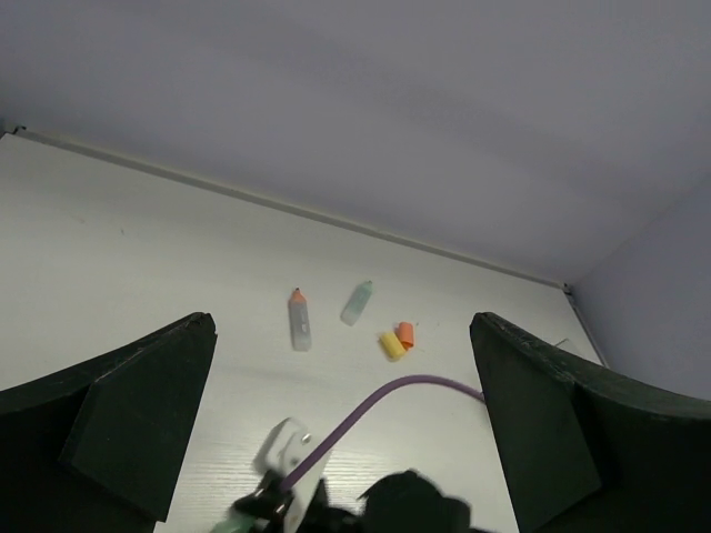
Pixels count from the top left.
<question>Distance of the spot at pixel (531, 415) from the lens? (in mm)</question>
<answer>100 millimeters</answer>
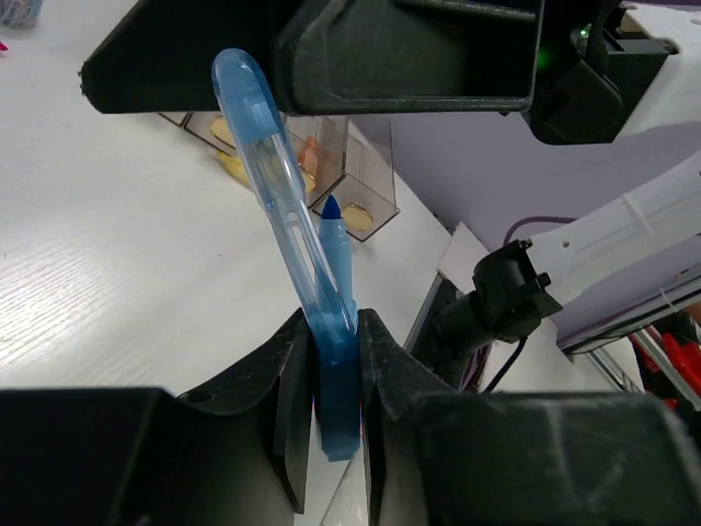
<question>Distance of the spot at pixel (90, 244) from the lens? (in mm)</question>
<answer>297 millimeters</answer>
